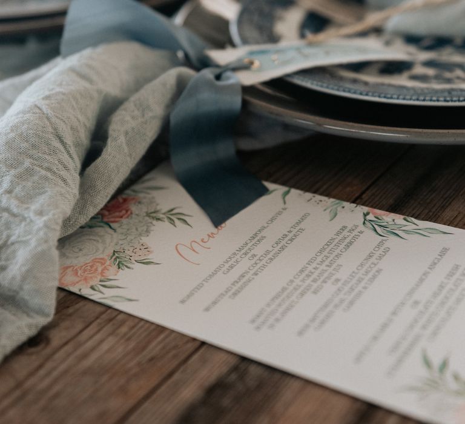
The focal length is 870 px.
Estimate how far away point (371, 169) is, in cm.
36.3
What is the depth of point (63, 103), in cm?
32.7
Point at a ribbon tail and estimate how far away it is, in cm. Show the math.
Pixel: (211, 146)
Edge pixels: (200, 71), (222, 223)
Span in pixels = √((222 − 200)² + (223 − 71)²) = 154 px
Real span ≈ 6.3 cm
Depth = focal length × real span / span in pixels = 870 × 6.3 / 154 = 35.6 cm
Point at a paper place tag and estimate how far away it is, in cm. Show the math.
Pixel: (301, 57)
Edge pixels: (217, 63), (404, 52)
Span in pixels = √((404 − 217)² + (63 − 52)²) = 187 px
Real span ≈ 8.3 cm
Depth = focal length × real span / span in pixels = 870 × 8.3 / 187 = 38.6 cm
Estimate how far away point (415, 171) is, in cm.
35.9
